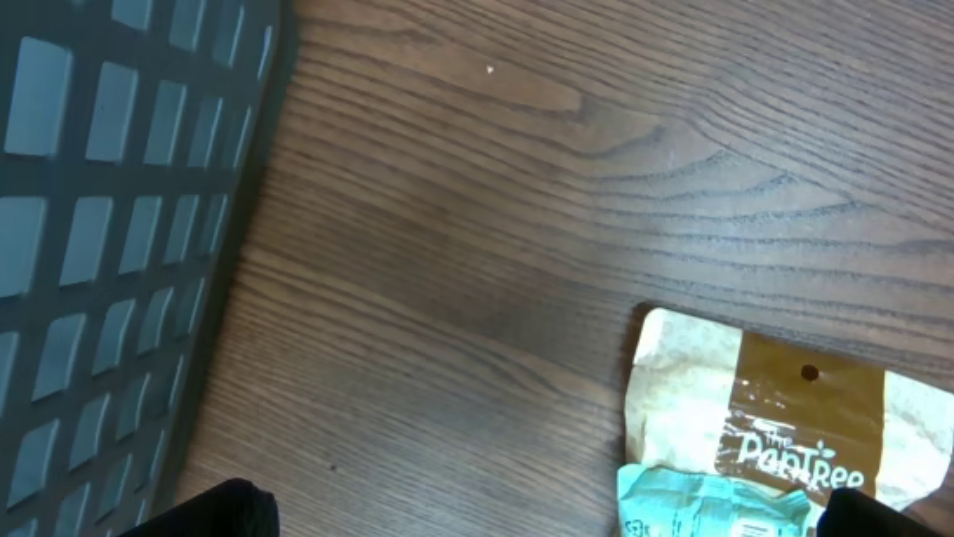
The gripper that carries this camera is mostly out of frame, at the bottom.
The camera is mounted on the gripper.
> How far in front of the end effector tip, along its axis, is the grey basket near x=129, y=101?
A) 60 mm
B) 39 mm
C) 91 mm
C) 91 mm
> What's the lateral misalignment of the grey basket relative to the jaws?
A) left: 111 mm
B) right: 111 mm
A) left: 111 mm
> Along the gripper frame's vertical axis, how far is the grey basket from where the gripper points?
A) up: 57 mm
B) down: 57 mm
A) up: 57 mm
